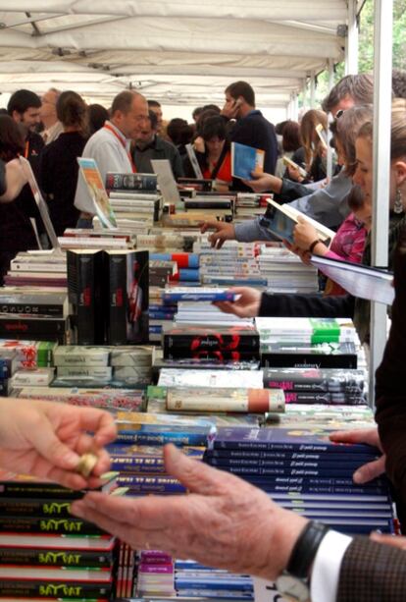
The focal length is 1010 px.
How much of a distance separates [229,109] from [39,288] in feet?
15.7

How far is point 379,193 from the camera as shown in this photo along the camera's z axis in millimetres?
2658

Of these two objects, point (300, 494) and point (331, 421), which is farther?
point (331, 421)

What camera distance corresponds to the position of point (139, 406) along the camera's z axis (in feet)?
7.36

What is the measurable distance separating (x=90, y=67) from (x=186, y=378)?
8473 mm

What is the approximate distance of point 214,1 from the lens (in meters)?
6.45

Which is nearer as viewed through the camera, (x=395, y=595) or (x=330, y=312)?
(x=395, y=595)

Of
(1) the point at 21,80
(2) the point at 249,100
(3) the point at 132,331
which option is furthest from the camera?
(1) the point at 21,80

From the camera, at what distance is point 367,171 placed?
283 centimetres

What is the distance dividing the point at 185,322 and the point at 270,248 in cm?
155

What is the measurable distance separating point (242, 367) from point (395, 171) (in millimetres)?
722

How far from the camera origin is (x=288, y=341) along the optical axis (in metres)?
2.55

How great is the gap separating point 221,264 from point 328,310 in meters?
0.87

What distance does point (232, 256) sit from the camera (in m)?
3.96

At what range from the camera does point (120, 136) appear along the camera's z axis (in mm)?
6203

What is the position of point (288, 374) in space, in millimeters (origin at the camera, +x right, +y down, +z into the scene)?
(200, 171, 2359)

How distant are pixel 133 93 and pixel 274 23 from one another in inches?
81.1

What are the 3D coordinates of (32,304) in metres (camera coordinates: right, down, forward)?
(-0.49, 0.01, 2.89)

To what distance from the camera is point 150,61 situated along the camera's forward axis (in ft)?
30.9

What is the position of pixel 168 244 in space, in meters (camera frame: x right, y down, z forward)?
(-0.15, -0.25, 4.44)

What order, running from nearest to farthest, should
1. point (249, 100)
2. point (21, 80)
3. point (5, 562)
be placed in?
point (5, 562), point (249, 100), point (21, 80)

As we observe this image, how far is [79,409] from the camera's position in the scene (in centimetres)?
150

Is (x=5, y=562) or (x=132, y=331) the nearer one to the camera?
(x=5, y=562)
